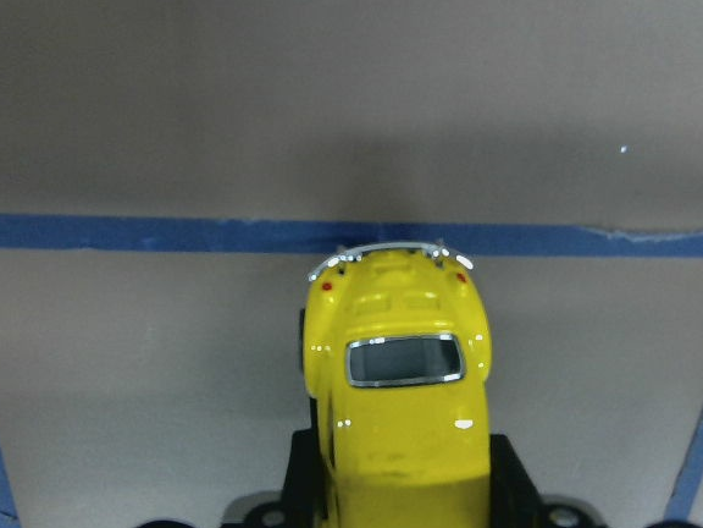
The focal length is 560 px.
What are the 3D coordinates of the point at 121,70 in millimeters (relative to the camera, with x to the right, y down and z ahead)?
(-57, -48, 141)

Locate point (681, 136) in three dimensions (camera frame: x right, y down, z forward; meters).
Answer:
(0.092, -0.036, 0.156)

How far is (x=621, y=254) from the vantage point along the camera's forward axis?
0.169m

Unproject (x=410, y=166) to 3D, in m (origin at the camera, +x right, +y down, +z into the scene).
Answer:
(0.016, -0.027, 0.155)

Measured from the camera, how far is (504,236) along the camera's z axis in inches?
6.48

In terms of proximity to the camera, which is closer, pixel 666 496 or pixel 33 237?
pixel 33 237

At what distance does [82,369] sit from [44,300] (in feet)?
0.081

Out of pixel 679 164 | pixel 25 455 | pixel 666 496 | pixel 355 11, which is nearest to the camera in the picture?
pixel 355 11

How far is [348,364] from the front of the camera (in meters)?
0.131

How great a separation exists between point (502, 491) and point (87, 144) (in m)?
0.134

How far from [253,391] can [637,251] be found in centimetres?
12.6

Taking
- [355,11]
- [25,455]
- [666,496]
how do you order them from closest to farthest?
[355,11], [25,455], [666,496]

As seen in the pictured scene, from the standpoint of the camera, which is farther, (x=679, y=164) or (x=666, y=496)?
(x=666, y=496)

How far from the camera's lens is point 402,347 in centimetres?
13.1

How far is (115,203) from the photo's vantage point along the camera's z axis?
15.4 cm

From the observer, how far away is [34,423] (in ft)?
0.590

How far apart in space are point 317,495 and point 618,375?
11.1cm

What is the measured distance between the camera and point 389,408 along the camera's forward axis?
5.05 inches

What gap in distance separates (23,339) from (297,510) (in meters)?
0.104

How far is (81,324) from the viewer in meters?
0.168

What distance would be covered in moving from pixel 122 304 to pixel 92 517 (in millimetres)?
84

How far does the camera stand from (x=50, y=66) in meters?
0.140

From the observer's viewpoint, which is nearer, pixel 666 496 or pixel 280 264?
pixel 280 264
